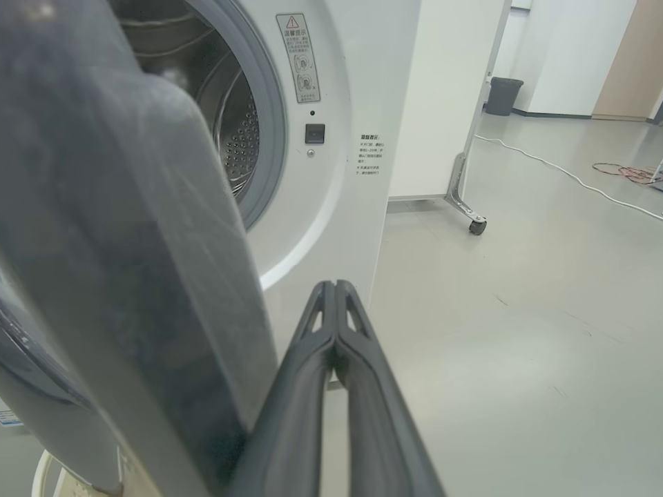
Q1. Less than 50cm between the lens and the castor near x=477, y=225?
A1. Nope.

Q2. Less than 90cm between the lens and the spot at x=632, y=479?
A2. Yep.

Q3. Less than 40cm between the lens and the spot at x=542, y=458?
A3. Nope.

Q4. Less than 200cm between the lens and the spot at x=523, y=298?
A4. Yep.

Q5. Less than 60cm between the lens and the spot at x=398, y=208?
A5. Nope.

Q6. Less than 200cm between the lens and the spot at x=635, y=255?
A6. Yep.

